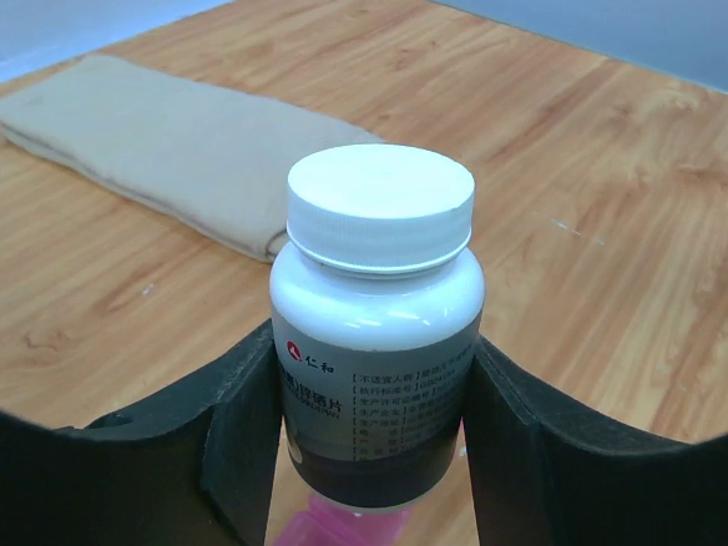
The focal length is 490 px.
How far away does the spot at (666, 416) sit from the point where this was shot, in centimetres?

25.1

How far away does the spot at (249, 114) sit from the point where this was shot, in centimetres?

40.5

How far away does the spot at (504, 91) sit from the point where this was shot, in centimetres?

48.3

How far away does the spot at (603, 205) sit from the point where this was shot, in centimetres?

36.5

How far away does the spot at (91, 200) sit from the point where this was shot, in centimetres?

37.7

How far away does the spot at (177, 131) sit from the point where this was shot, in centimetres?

39.6

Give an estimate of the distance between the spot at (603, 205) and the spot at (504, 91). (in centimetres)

18.0

